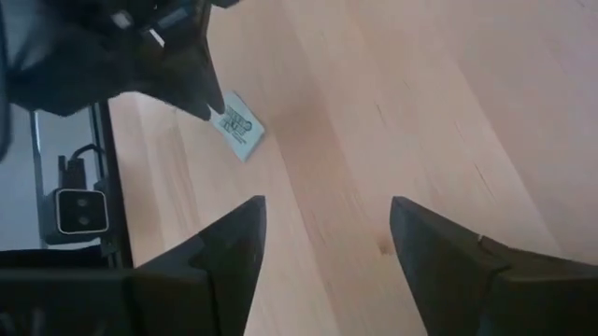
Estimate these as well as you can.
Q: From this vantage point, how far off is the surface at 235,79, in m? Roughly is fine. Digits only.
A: 0.28
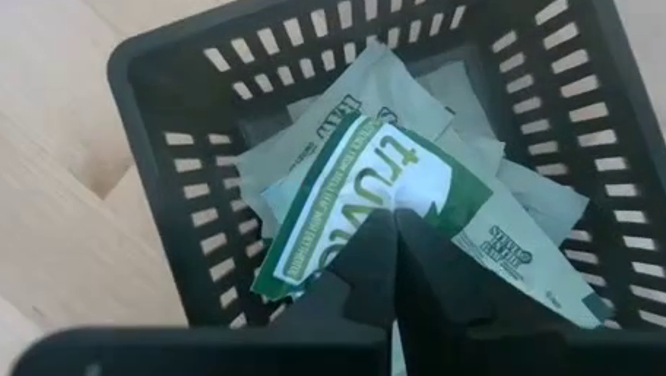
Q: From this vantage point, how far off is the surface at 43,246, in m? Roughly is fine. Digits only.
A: 0.16
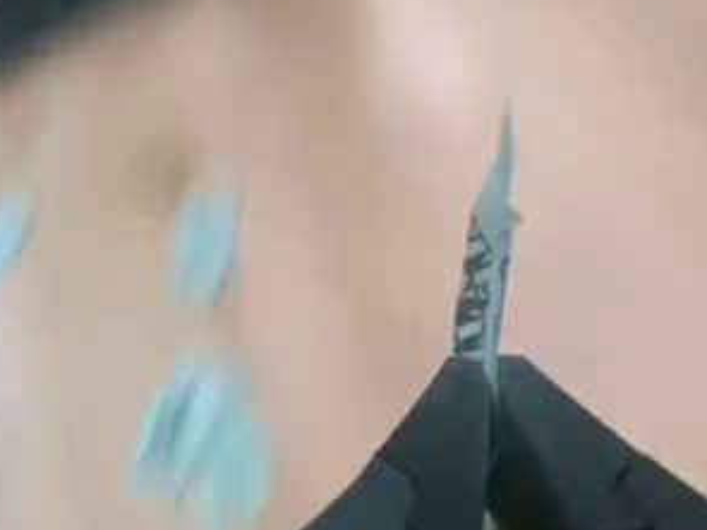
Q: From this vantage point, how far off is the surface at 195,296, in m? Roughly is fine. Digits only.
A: 0.42
